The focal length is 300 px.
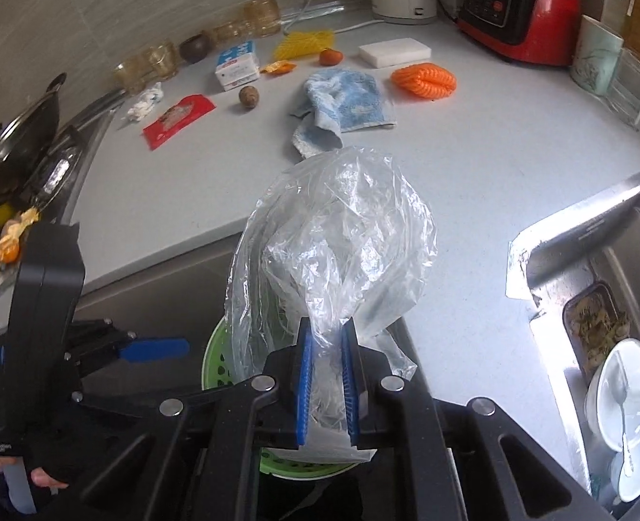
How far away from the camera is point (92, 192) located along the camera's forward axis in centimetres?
37.2

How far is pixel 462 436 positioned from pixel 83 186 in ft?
1.954

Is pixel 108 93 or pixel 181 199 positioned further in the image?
pixel 108 93

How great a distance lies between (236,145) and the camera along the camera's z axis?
33.0cm

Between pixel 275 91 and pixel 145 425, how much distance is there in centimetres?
43.2

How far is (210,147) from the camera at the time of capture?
0.342m

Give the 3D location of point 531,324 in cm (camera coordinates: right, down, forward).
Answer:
(16.2, 5.0, 18.1)

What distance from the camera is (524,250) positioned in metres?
0.207

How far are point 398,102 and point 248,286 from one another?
0.300 metres

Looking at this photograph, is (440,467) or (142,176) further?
(142,176)

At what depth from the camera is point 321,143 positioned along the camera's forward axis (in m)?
0.287

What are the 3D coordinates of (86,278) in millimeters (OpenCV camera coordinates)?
(-291, 25, 284)

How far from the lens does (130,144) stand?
410 mm

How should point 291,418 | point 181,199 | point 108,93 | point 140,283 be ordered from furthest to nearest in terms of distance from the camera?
point 108,93, point 140,283, point 181,199, point 291,418

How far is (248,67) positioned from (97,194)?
0.314m

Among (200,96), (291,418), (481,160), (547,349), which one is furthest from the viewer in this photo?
(200,96)

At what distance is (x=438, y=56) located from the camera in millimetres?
369

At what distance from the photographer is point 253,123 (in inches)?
13.63

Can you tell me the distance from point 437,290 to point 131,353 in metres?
0.233

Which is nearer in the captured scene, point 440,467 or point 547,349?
point 440,467

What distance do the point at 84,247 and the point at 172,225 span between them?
17.0cm

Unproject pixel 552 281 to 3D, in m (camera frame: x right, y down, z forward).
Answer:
(0.194, 0.019, 0.191)

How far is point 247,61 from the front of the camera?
0.375 metres
